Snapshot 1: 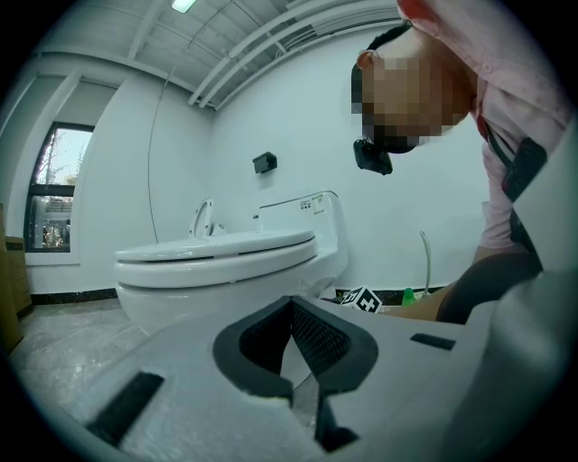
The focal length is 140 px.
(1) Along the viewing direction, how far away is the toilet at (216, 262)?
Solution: Roughly 13.9 centimeters
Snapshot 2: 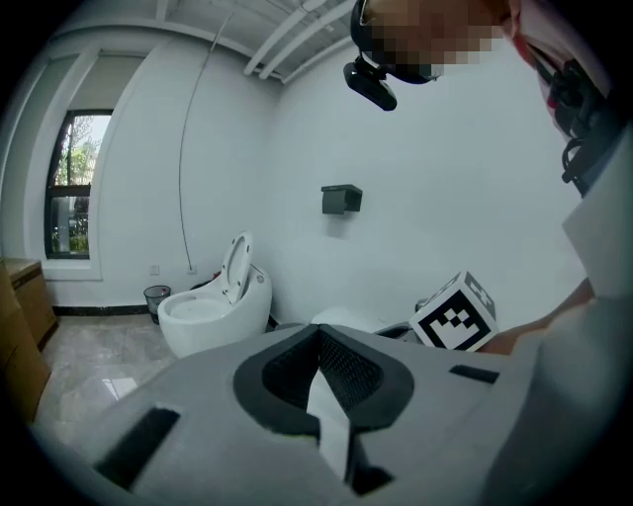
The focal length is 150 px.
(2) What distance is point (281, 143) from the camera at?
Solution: Roughly 115.2 centimeters
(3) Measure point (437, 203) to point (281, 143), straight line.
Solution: Roughly 130.9 centimeters
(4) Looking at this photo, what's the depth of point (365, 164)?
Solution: Roughly 64.2 centimeters
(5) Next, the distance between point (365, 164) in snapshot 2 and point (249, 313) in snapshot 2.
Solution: Roughly 96.4 centimeters
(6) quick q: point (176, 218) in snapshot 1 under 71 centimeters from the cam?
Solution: No
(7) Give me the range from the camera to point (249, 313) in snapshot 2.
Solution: Roughly 72.4 centimeters
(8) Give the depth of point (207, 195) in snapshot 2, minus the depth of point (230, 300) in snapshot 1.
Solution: 95.3 centimeters
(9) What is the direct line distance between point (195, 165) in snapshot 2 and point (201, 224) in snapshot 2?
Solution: Roughly 51.9 centimeters
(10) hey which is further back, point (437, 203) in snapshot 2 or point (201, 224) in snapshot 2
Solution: Point (201, 224) in snapshot 2
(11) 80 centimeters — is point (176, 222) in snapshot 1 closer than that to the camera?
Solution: No
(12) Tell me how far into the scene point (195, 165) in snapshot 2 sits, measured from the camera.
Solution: Roughly 96.4 centimeters
